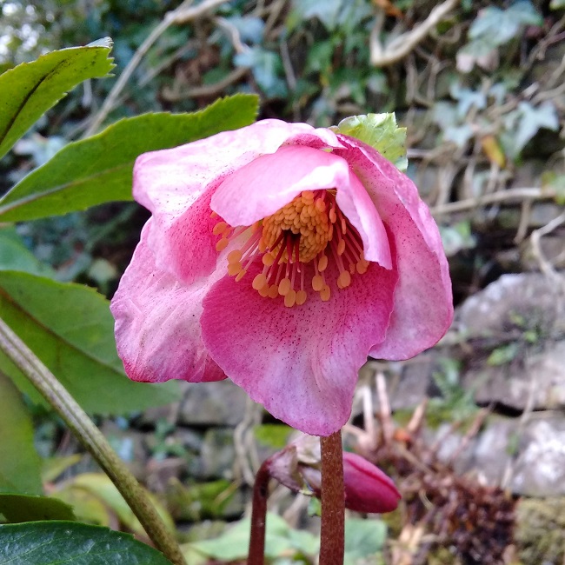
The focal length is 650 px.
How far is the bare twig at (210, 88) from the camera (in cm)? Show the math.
Edge pixels: (161, 97), (248, 72)
Actual span: about 11.4 cm
Span in the image = sqrt((248 - 161)^2 + (97 - 72)^2) = 91 px
Depth = focal length * actual span / span in the image = 650 * 11.4 / 91 = 81.4 cm
